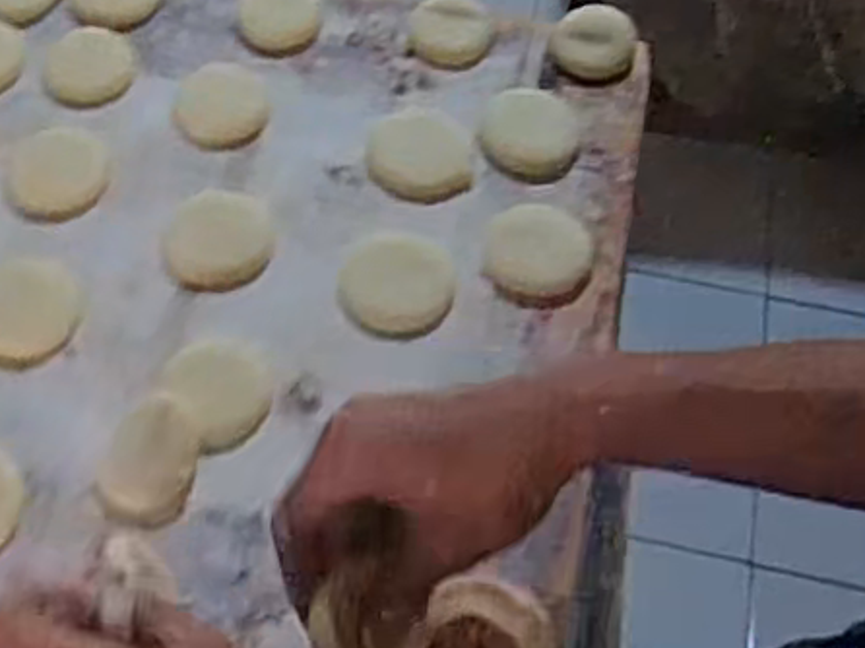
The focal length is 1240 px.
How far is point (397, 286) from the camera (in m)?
0.610
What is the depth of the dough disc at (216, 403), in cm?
58.3
